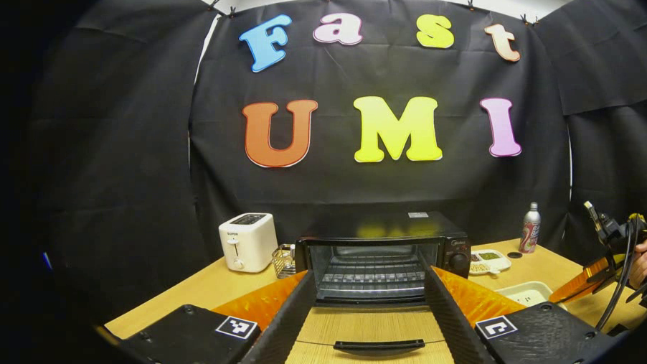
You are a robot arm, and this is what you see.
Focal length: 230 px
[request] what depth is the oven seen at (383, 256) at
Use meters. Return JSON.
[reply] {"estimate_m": 0.584}
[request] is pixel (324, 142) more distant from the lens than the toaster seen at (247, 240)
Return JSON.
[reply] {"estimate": true}
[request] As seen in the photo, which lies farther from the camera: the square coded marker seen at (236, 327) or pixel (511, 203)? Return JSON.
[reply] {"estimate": "pixel (511, 203)"}
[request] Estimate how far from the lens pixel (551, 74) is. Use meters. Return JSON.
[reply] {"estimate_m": 0.544}
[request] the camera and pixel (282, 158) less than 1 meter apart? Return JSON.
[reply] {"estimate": true}
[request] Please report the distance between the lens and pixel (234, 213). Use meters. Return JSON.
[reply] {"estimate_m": 0.883}
